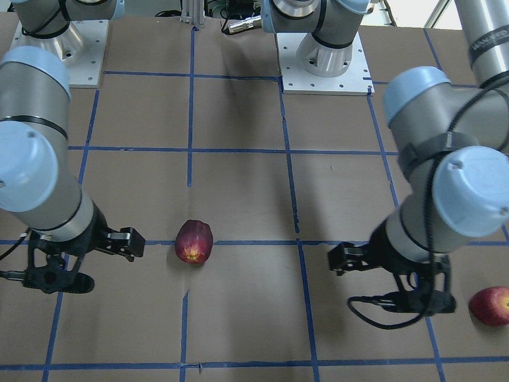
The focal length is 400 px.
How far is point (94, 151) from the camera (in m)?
0.954
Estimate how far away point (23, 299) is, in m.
0.778
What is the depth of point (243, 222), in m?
0.882
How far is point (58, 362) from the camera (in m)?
0.726
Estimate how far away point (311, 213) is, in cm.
90.3
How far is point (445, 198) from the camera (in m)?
0.376
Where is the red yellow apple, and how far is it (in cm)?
(492, 306), 75.7 cm
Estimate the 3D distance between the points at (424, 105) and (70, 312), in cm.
69.7
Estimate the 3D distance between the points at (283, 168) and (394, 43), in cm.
58.4
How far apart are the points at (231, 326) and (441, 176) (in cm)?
51.7
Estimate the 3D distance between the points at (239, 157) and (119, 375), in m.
0.529
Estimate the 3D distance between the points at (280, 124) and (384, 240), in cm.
57.8
